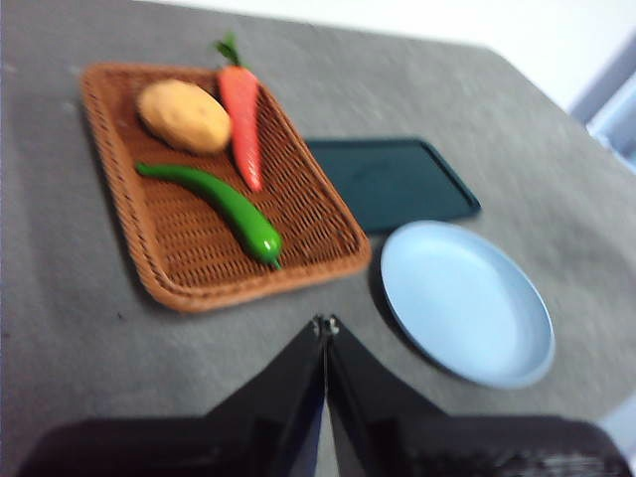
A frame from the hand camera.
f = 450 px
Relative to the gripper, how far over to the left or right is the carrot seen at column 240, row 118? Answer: Left: 8.8 cm
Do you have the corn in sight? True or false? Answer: False
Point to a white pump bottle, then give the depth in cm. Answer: No white pump bottle visible
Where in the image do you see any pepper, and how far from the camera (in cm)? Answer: column 241, row 215, 40.5 cm
